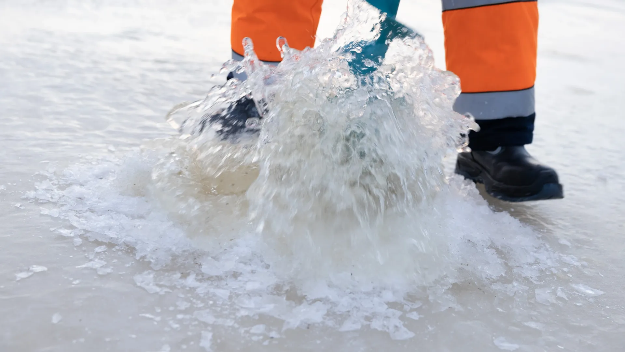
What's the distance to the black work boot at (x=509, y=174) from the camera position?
Its depth is about 1.85 m.
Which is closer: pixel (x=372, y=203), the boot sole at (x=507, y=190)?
Looks like pixel (x=372, y=203).
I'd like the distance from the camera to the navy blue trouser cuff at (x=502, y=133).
Estimated at 1.89 m.
